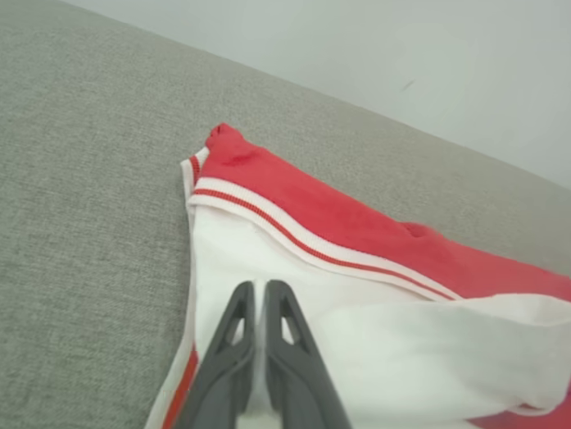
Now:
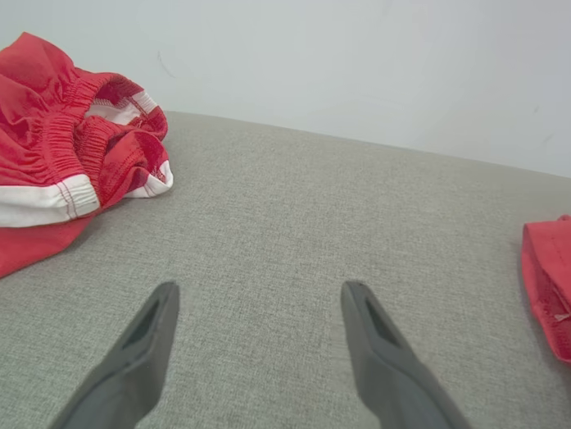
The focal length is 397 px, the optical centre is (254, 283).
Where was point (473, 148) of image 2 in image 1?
[331, 84]
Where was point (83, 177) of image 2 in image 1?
out of view
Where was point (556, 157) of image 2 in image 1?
[411, 106]
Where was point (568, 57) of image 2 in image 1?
out of view
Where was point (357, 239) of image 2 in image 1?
[144, 195]
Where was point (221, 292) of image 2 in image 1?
out of view
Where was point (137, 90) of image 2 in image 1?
out of view
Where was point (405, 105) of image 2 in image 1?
[260, 15]
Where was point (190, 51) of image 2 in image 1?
out of view
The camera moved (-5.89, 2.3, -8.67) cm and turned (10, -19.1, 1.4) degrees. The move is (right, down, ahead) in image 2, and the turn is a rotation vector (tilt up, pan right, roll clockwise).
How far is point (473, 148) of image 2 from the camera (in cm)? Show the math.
In image 1: (331, 84)
Lens distortion: small
Without the rotation = (331, 84) rotated by (-10, 19.1, -1.4) degrees = (467, 143)
Parallax in x = 467 - 473 = -6 px, too small to triangulate
Estimated depth ≈ 57.8 cm
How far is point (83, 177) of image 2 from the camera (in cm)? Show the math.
In image 1: out of view, so can't triangulate
Estimated depth ≈ 23.0 cm
